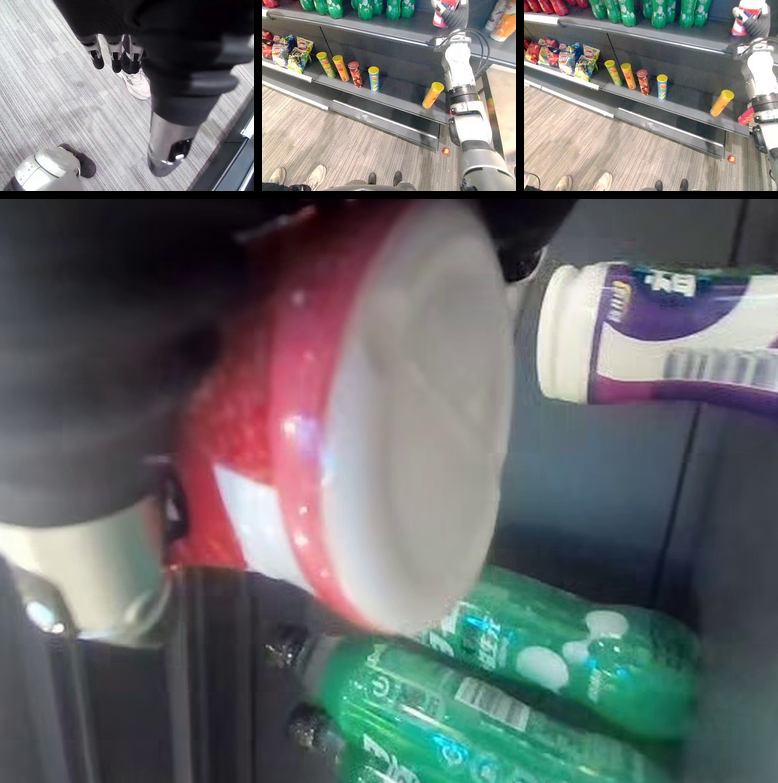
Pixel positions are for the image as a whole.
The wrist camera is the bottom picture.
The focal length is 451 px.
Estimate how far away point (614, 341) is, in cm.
17.9
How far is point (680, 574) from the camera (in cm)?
27.7
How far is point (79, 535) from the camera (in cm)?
6.4
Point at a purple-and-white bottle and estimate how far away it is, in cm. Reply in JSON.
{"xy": [686, 346], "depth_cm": 16.6}
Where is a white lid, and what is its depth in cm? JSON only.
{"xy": [379, 414], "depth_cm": 6.5}
